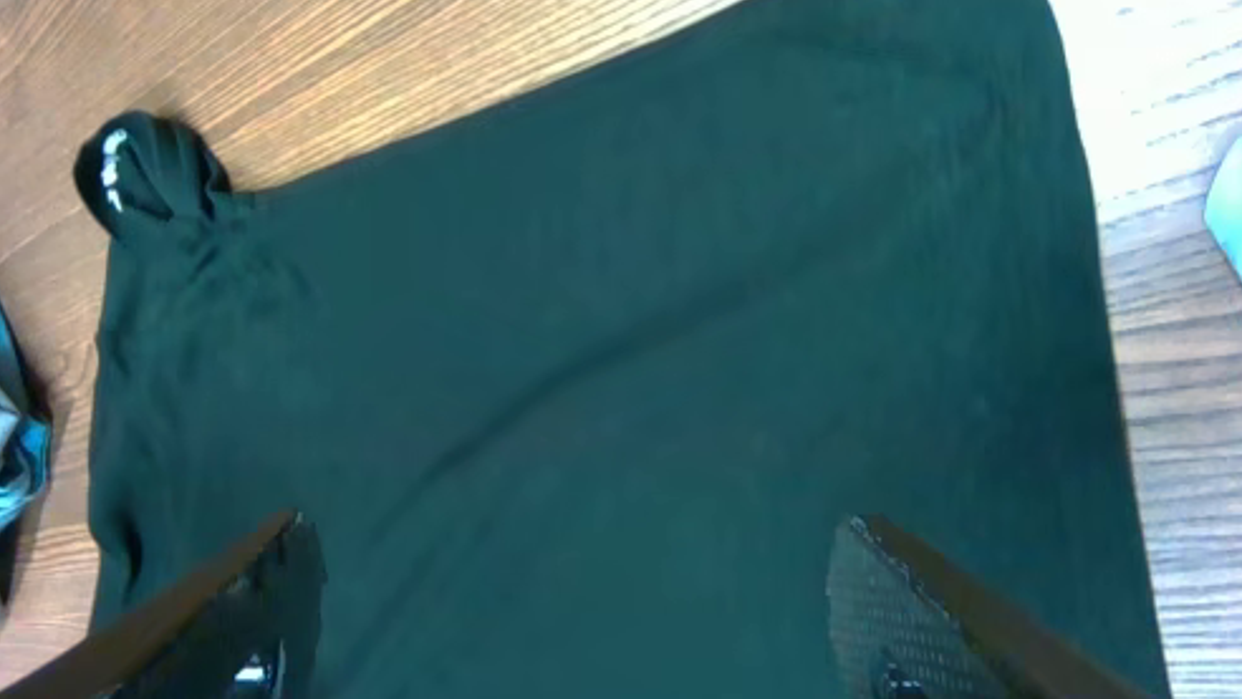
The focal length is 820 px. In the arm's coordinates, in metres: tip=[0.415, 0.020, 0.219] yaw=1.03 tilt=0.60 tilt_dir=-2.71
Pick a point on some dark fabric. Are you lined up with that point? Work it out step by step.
Dark fabric: pixel (677, 314)
Where the gripper would land, going straight down: (892, 299)
Gap right in the image ≈ -0.083 m
Gap up in the image ≈ -0.014 m
Image right, in the arm's axes = (cos(yaw), sin(yaw)) = (cos(1.03), sin(1.03)) = (0.515, 0.857)
Image up, in the arm's axes = (-sin(yaw), cos(yaw)) = (-0.857, 0.515)
Move = gap right × image right + gap up × image up = -0.083 × (0.515, 0.857) + (-0.014) × (-0.857, 0.515) = (-0.031, -0.078) m
Target = tip + move = (0.415, 0.020) + (-0.031, -0.078) = (0.384, -0.058) m
Distance to move = √((-0.031)² + (-0.078)²) = 0.084 m
Lined up (within 0.02 m)? 0.084 ≥ 0.02, so no
